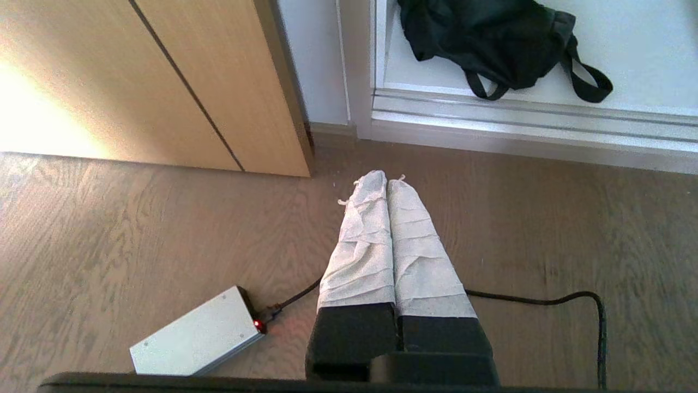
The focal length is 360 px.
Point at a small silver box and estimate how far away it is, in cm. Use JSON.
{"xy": [211, 333], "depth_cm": 63.4}
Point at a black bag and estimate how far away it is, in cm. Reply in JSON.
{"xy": [505, 39], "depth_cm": 76.6}
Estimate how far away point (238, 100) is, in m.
0.578
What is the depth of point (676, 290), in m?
0.676
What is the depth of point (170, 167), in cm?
84.7
